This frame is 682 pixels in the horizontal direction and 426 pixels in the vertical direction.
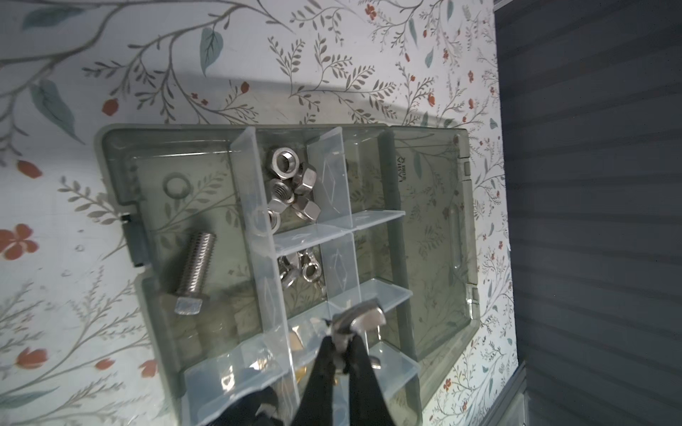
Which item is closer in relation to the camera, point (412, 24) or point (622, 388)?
point (412, 24)

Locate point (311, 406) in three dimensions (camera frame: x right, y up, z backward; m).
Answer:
(-0.008, -0.047, -0.062)

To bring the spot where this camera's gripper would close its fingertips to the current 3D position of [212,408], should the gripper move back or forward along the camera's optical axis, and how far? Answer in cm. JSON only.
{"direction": "forward", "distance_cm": 4.1}

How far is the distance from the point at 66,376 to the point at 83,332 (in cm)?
2.3

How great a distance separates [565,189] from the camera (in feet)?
1.420

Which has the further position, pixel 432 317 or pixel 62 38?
pixel 432 317

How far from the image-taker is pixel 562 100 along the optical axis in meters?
0.412

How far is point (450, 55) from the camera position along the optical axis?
1.145 ft

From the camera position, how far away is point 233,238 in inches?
7.38

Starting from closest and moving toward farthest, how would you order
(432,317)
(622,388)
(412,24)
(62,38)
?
1. (62,38)
2. (412,24)
3. (432,317)
4. (622,388)

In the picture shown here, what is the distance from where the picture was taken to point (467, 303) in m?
0.394

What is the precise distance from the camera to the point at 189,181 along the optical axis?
16.9 centimetres

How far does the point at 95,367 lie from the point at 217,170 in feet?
0.443

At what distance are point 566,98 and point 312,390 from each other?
0.568 meters

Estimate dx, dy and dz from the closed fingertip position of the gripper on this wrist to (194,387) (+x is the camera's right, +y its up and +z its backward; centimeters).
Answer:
(-9.4, -5.4, -6.0)

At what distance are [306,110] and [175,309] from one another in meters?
0.175

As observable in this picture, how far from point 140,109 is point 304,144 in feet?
0.372

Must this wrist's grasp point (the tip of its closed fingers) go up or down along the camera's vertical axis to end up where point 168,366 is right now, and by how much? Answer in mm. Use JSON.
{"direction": "down", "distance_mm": 26}

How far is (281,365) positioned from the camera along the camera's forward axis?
16.1cm

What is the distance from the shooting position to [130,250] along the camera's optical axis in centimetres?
12.2

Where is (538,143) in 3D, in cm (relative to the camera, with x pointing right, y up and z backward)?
(37.1, 12.4, -45.0)

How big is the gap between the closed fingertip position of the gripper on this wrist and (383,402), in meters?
0.033

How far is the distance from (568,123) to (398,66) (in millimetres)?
347

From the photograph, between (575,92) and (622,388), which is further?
(622,388)

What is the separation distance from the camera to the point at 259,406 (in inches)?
7.03

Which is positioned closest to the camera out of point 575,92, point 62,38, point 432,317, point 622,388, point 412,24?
point 62,38

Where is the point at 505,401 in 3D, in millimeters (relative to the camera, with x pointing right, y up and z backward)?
(342, -366, -497)
